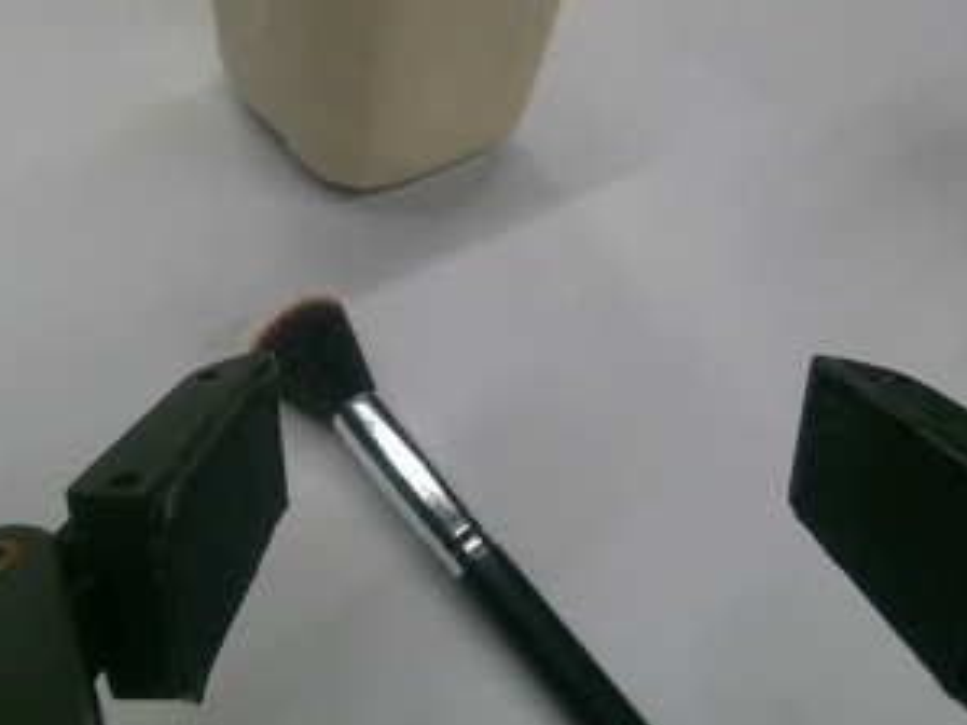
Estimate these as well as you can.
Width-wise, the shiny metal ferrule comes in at 0.5 inches.
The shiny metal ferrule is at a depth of 6.2 inches.
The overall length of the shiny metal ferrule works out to 1.8 inches.
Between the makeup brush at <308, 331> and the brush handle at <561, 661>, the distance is 3.7 inches.
